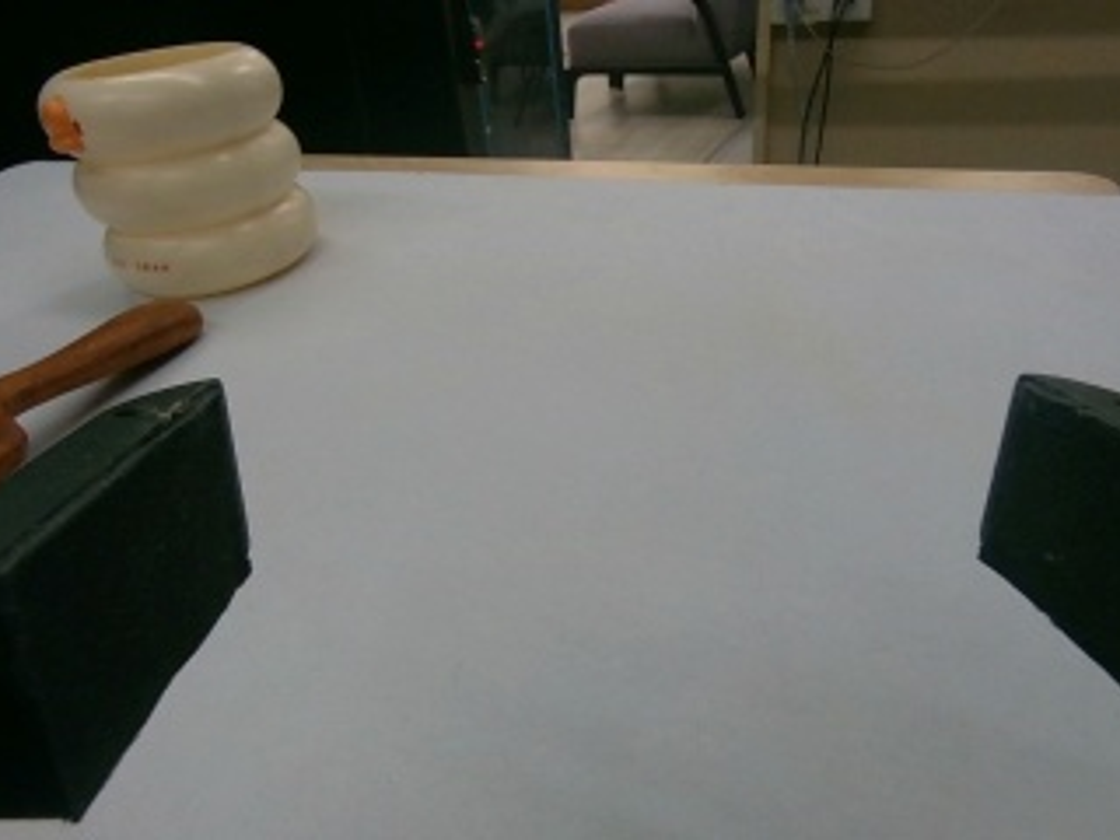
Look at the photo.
After a pan to centre the cup that goes twice as far as needed, on which side of centre does the cup end up, right or left?

Right.

Which side of the frame should the arm head for if it wants to touch the cup: right or left?

Left.

